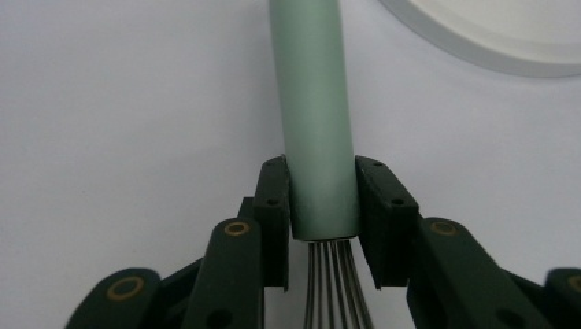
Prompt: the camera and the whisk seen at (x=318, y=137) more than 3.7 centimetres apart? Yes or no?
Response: yes

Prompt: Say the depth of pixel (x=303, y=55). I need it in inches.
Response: 3 inches

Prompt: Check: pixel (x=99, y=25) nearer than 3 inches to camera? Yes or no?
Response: no

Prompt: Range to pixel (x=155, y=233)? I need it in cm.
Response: 12 centimetres

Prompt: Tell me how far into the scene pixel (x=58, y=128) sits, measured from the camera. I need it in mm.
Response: 122 millimetres

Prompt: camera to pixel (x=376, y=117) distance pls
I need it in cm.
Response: 14 centimetres

